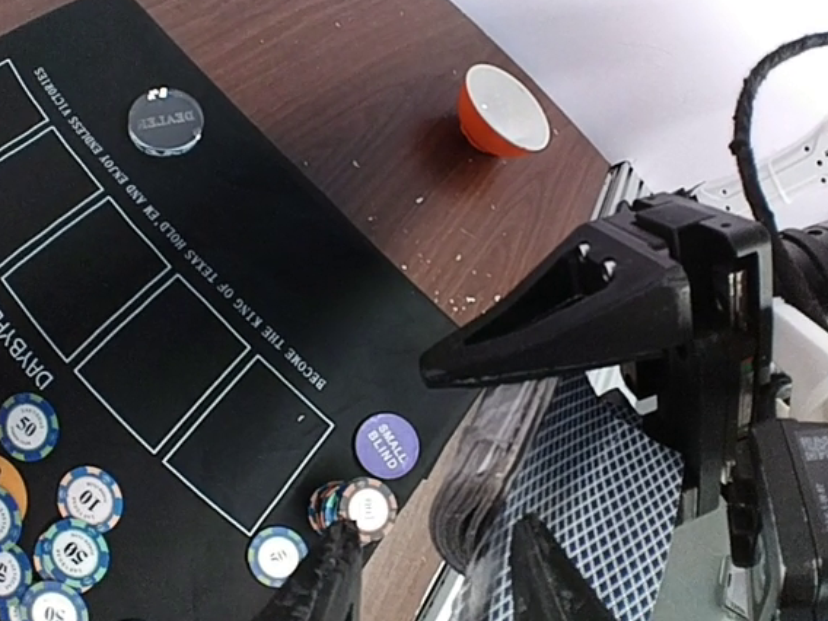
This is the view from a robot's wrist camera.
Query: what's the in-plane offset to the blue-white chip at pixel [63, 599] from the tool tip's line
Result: left by 20.2 cm and down by 14.1 cm
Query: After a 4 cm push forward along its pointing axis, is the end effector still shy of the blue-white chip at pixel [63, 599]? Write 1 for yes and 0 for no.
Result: 0
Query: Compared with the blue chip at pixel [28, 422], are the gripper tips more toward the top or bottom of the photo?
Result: bottom
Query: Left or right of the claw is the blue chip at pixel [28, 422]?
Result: left
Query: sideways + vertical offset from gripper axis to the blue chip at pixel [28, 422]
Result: left by 23.3 cm and down by 6.9 cm
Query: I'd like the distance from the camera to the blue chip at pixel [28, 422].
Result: 20.8 cm
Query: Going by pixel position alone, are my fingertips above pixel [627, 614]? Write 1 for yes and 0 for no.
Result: 1
